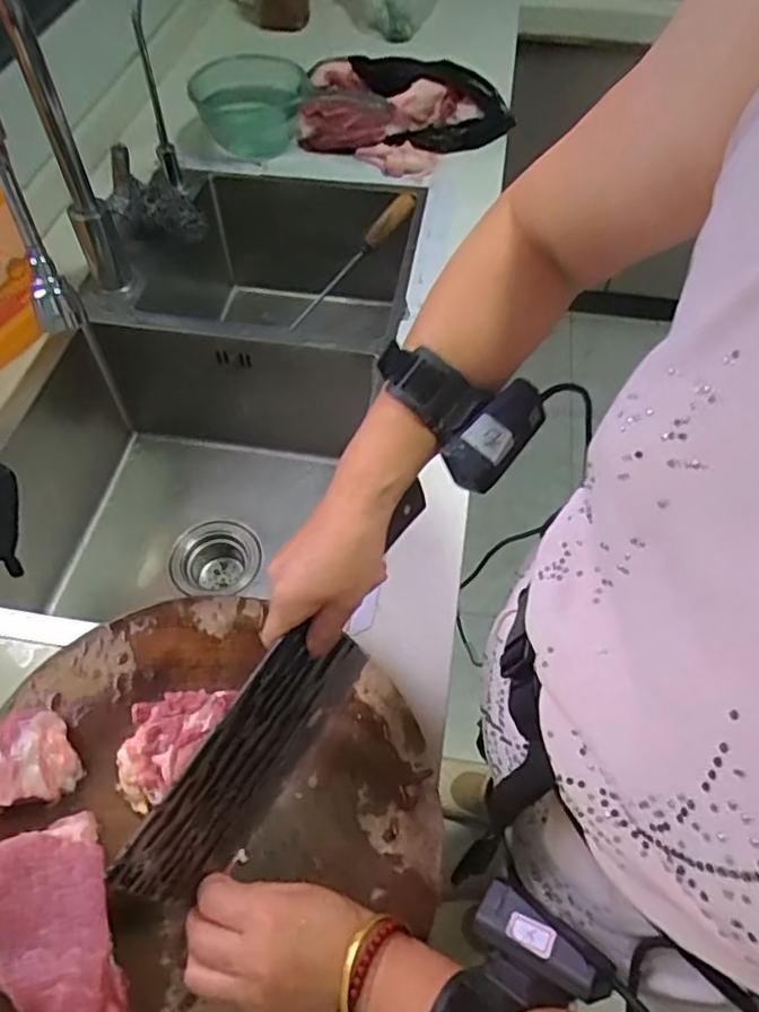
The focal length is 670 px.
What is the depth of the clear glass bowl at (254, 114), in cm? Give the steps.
Opposite edges: (187, 90), (307, 90)
True size ≈ 18.6 cm
Size in pixels = 307 − 187 = 120 px
Distance from the camera = focal length × true size ÷ size in pixels = 670 × 18.6 ÷ 120 = 103.9 cm
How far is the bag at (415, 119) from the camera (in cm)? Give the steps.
Opposite edges: (303, 111), (510, 130)
True size ≈ 31.9 cm
Size in pixels = √((510 − 303)² + (130 − 111)²) = 208 px
Distance from the camera = focal length × true size ÷ size in pixels = 670 × 31.9 ÷ 208 = 102.8 cm
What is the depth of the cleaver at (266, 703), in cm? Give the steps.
Opposite edges: (425, 498), (131, 897)
True size ≈ 33.8 cm
Size in pixels = √((425 − 131)² + (897 − 498)²) = 496 px
Distance from the camera = focal length × true size ÷ size in pixels = 670 × 33.8 ÷ 496 = 45.7 cm
